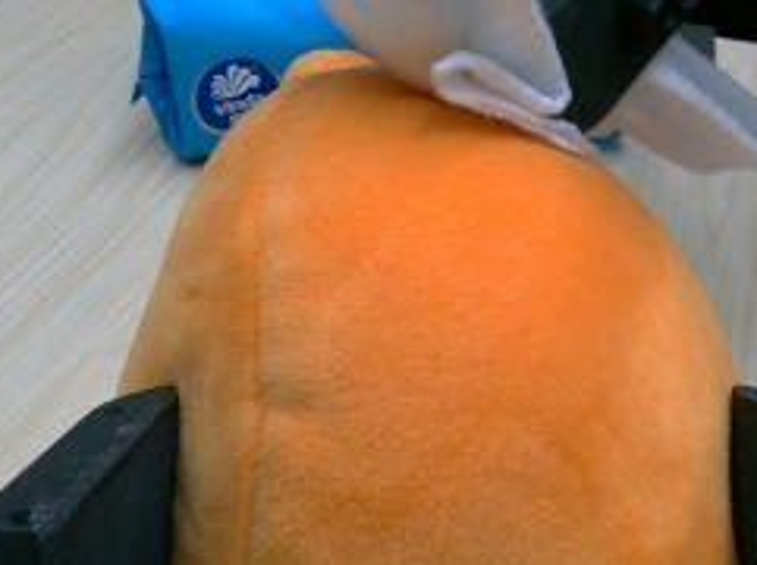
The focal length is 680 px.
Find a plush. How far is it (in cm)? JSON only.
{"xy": [431, 337], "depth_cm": 7.3}
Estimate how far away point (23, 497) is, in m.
0.063
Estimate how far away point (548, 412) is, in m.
0.073
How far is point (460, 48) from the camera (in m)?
0.088
